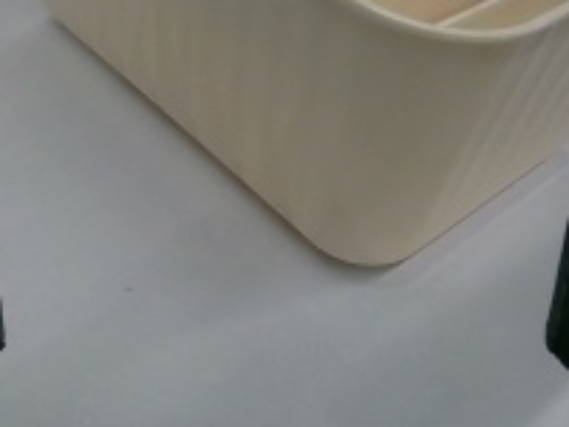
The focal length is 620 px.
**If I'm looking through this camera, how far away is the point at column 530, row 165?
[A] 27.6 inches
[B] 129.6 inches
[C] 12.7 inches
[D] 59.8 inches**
C

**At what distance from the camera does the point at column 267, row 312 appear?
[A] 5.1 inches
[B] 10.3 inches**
B

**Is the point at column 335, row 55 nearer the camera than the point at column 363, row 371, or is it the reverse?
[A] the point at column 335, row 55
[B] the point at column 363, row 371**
A

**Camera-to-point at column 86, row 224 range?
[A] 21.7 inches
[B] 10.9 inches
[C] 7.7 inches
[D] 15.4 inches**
B

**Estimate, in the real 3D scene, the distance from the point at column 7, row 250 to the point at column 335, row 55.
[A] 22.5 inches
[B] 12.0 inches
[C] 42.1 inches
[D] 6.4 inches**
D

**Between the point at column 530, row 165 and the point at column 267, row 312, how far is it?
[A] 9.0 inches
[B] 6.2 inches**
B

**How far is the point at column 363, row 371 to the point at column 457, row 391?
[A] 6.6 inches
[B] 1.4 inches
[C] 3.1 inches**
B

